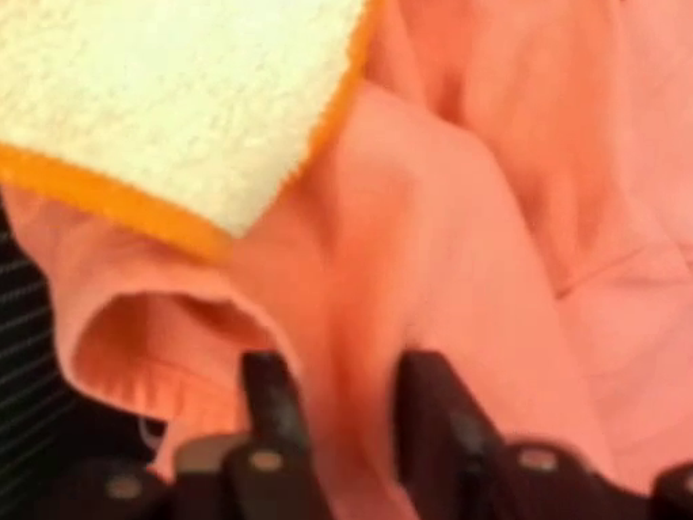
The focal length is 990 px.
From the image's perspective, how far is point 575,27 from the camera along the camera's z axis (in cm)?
19.9

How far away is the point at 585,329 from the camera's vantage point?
21.7cm

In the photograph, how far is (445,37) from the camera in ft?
0.654

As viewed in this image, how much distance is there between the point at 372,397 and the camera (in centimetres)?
17.4

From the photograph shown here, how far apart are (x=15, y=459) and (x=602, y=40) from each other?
0.205 metres

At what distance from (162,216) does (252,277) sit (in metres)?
0.020

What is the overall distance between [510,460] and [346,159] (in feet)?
0.200

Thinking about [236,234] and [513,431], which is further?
[513,431]

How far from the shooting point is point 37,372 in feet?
0.925

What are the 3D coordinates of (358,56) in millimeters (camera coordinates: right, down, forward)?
(1, -33, 168)

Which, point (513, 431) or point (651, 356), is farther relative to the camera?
point (651, 356)

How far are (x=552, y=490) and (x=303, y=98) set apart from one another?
0.072 m

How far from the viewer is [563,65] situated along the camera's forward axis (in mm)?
201

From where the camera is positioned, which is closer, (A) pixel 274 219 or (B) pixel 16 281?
(A) pixel 274 219

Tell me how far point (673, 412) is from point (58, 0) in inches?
6.81

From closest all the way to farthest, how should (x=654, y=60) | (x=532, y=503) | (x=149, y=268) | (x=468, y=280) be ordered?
(x=532, y=503) < (x=149, y=268) < (x=468, y=280) < (x=654, y=60)

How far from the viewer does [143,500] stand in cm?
11.4

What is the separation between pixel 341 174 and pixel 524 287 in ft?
0.142

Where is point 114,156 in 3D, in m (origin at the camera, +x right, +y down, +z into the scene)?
(-0.035, -0.016, 0.148)

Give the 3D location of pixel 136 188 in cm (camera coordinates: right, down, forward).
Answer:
(-3.2, -1.1, 15.0)

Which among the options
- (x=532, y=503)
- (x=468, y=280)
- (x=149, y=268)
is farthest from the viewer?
(x=468, y=280)

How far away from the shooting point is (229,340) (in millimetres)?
176

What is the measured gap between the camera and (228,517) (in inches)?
4.66
